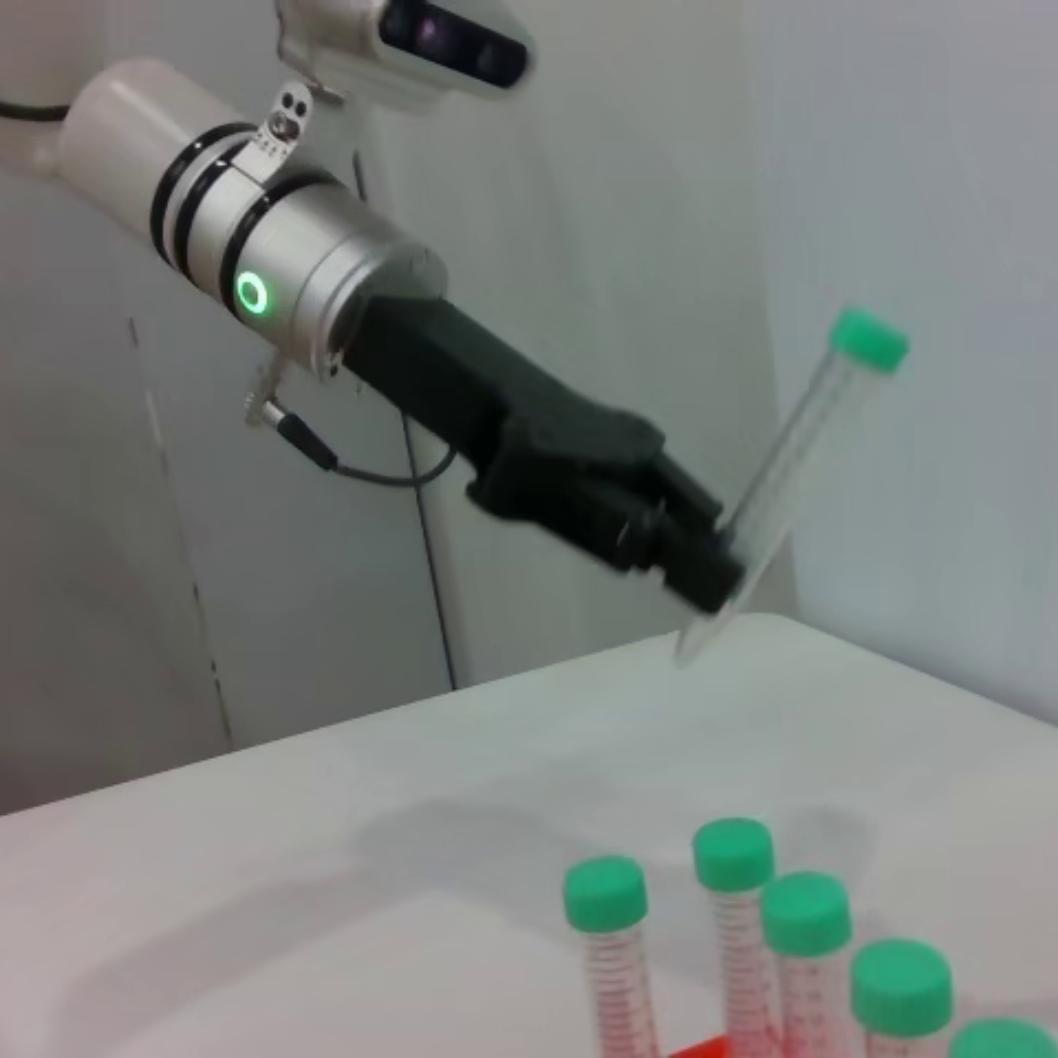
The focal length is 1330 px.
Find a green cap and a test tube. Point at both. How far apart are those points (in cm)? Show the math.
Green cap: at (902, 990), depth ≈ 26.2 cm
Test tube: at (605, 891), depth ≈ 30.1 cm
Offset in the image plane ≈ 5.9 cm
Depth offset = 30.1 − 26.2 = 3.9 cm
Distance = √(offset in the image plane² + depth offset²) = √(5.9² + 3.9²) = 7.1 cm
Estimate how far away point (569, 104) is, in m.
1.466
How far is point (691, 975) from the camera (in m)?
0.504
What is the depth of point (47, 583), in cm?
219.9
